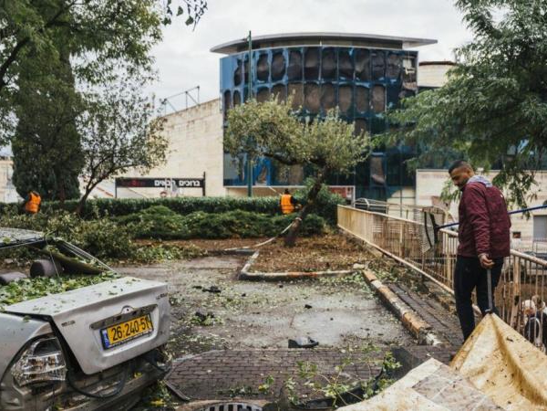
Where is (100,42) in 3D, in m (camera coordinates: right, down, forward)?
(-4.32, -4.07, 13.33)

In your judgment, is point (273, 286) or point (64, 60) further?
point (64, 60)

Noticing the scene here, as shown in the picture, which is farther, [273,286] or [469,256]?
[273,286]

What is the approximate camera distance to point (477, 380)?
3842mm

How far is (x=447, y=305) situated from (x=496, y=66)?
3.64 m

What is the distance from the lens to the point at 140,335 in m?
4.10

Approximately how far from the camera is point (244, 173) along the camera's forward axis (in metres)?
38.8

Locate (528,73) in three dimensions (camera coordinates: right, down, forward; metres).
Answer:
(3.71, -1.92, 7.59)

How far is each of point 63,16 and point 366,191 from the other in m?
27.6

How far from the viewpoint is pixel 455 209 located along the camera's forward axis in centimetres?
3686

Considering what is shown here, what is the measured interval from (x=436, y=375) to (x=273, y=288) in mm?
7434

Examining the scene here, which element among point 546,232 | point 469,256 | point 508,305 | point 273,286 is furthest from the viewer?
point 546,232

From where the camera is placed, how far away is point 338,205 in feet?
72.5

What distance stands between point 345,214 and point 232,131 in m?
5.79

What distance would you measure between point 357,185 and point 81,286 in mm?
34385

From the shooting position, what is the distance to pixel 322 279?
11493mm

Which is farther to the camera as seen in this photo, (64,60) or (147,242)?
(147,242)

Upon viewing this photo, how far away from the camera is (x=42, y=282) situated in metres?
4.47

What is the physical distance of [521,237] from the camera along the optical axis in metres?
35.2

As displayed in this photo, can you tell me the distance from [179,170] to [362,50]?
18919 mm

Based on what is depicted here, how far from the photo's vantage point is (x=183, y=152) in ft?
149

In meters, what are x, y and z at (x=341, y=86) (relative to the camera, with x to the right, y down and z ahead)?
(4.85, -8.49, 37.58)

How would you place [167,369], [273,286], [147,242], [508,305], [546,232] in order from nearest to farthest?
[167,369]
[508,305]
[273,286]
[147,242]
[546,232]
